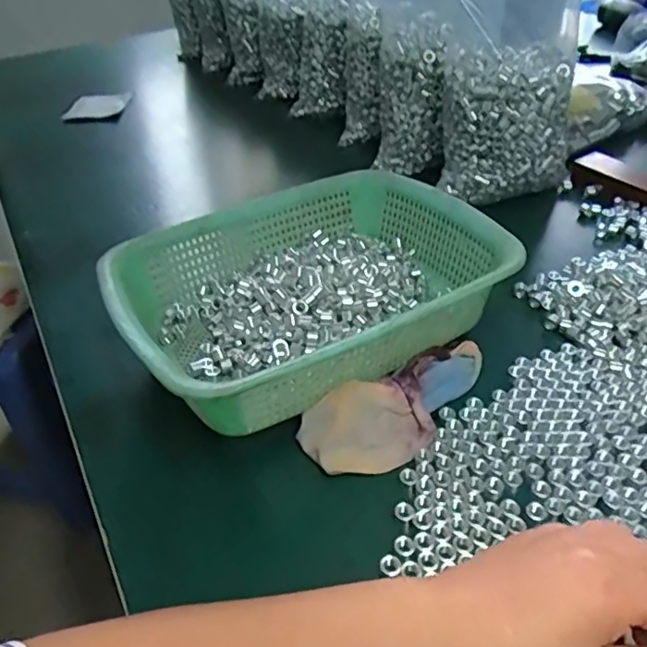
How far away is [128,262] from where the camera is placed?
0.493m

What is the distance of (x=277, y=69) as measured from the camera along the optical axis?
89.9cm

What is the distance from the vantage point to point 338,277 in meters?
0.489

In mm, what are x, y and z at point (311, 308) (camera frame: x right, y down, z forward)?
(-10, -12, 460)

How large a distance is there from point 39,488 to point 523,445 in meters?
1.247

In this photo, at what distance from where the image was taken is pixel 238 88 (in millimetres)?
974

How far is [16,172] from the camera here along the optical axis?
0.882 metres

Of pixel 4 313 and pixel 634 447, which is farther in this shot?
pixel 4 313

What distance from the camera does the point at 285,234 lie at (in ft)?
1.802

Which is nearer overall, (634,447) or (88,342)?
(634,447)

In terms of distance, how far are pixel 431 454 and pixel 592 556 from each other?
139 mm

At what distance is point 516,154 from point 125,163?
69.0 cm

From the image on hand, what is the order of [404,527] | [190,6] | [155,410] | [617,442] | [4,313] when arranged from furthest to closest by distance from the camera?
[4,313] → [190,6] → [155,410] → [617,442] → [404,527]

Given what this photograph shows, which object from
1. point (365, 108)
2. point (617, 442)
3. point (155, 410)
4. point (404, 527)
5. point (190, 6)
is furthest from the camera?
point (190, 6)

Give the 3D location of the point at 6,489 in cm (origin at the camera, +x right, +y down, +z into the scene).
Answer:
(-71.2, 37.3, 131.1)

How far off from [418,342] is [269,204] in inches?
7.99

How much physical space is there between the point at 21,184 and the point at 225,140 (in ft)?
1.287

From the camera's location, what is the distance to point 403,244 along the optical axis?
0.555 meters

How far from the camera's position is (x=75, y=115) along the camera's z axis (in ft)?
3.179

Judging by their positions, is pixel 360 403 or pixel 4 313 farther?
pixel 4 313

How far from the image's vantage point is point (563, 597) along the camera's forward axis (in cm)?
25.0

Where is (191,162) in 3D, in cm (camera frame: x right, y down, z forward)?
(-26.7, -32.6, 118.1)

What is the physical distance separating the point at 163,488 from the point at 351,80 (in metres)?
0.578
